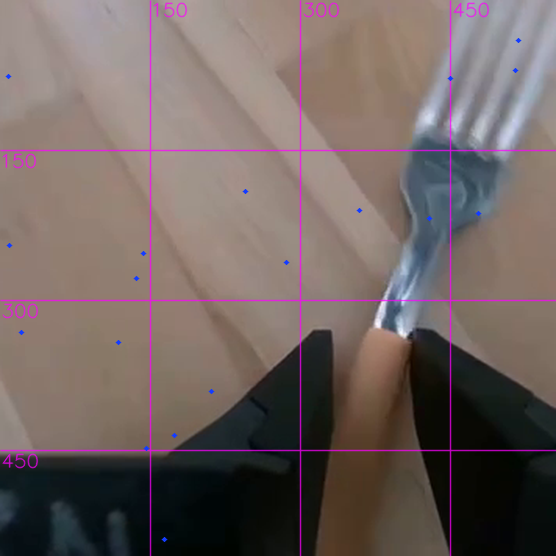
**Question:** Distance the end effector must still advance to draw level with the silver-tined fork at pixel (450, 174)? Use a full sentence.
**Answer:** Depth-wise, along the approach, the silver-tined fork at pixel (450, 174) lies in front of the fingers by 10 millimetres.

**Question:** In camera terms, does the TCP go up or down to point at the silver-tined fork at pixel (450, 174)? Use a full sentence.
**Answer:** Pointing the TCP at the silver-tined fork at pixel (450, 174) means moving it in the image up.

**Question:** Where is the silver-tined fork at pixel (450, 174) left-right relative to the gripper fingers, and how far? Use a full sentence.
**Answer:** The side offset from the fingertips to the silver-tined fork at pixel (450, 174) works out to 16 millimetres right.

